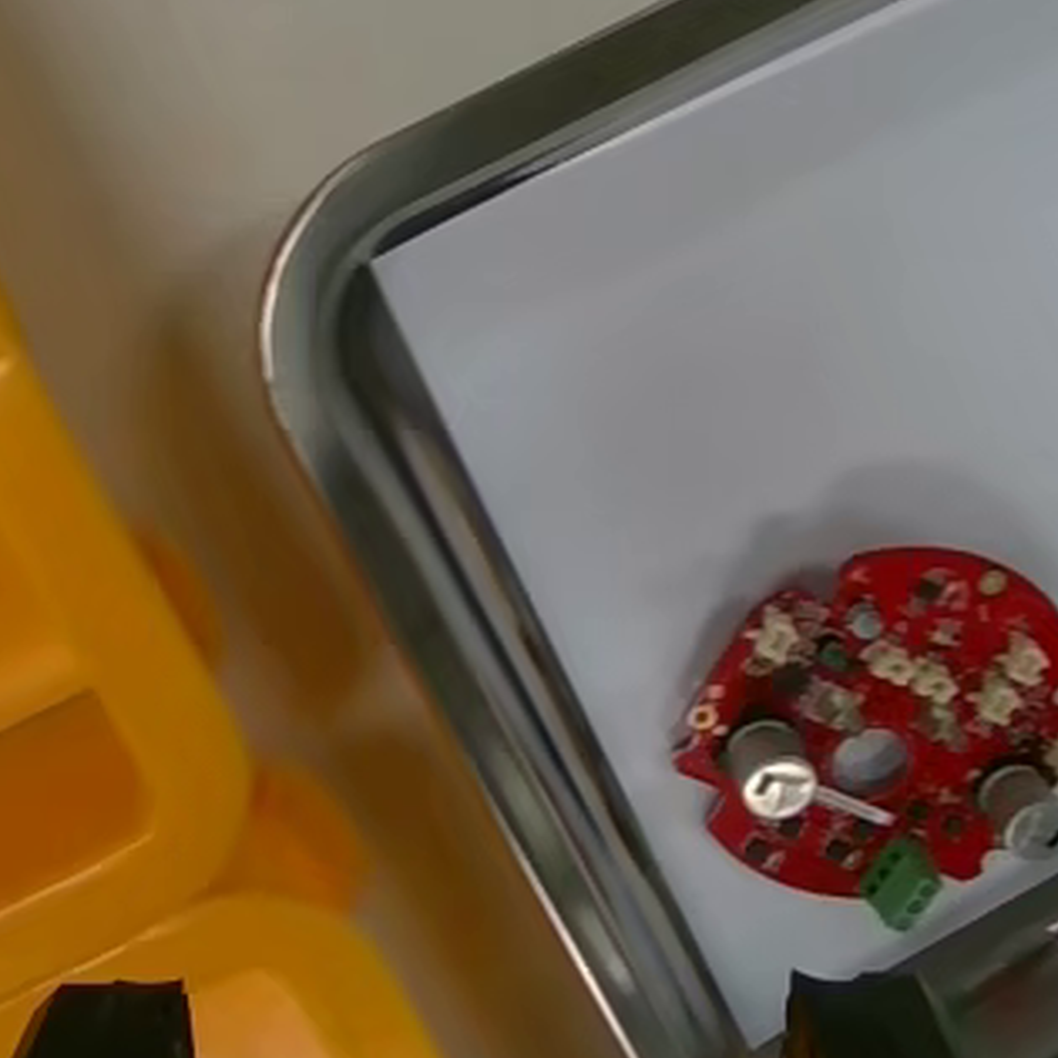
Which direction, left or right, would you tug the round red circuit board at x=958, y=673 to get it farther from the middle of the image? right
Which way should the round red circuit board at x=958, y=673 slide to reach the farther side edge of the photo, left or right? left
